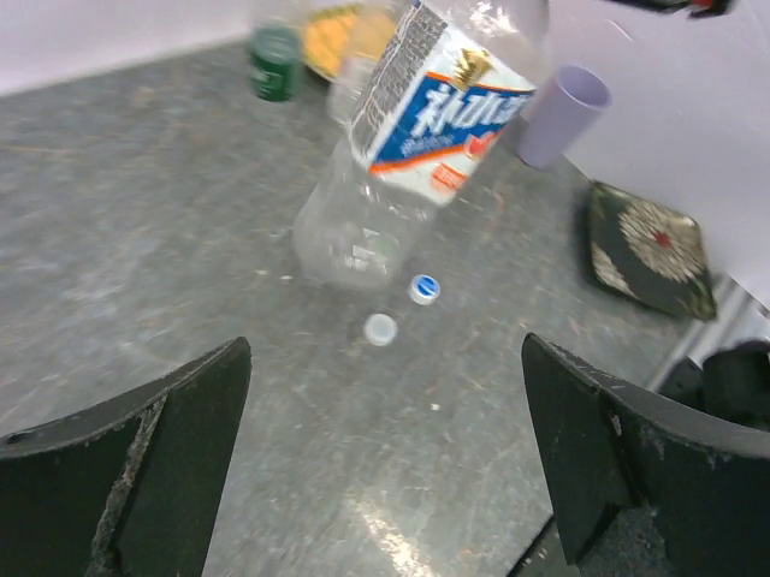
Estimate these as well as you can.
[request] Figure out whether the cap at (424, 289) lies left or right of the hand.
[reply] right
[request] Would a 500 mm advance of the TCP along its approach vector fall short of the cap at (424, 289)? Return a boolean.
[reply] false
